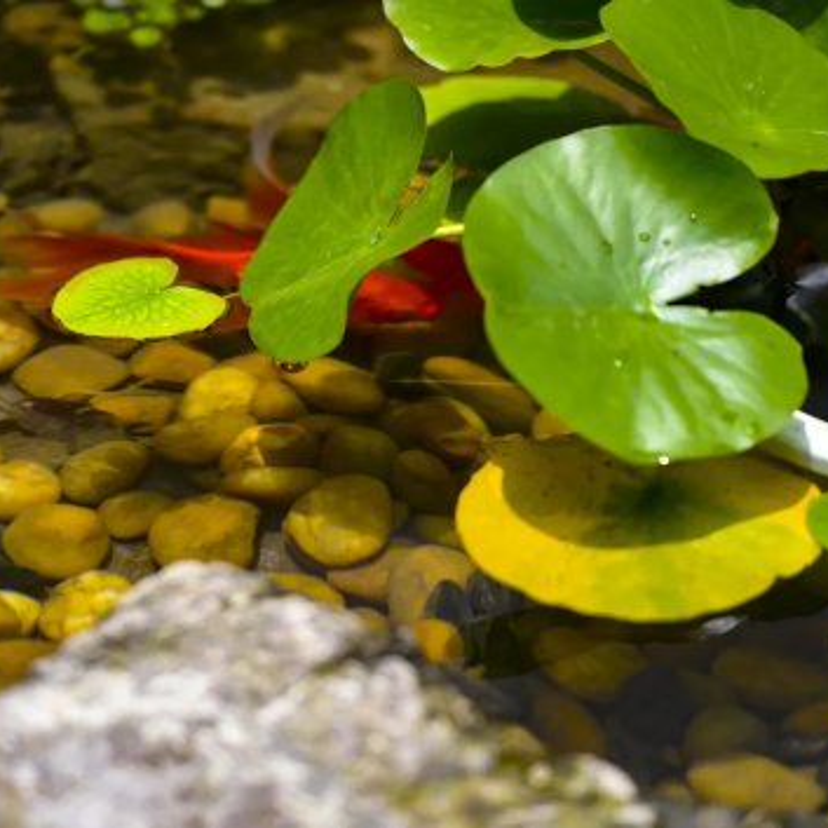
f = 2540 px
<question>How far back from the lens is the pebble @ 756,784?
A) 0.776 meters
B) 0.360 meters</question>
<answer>A</answer>
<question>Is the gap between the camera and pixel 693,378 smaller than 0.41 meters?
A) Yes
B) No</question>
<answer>B</answer>
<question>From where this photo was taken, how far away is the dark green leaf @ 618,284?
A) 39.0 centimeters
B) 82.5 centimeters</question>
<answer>B</answer>
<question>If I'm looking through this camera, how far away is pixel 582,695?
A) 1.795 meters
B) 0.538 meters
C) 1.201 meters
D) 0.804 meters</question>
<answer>D</answer>
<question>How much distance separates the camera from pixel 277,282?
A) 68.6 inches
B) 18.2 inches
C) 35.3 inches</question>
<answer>C</answer>
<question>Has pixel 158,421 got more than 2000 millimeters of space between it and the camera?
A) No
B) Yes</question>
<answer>A</answer>
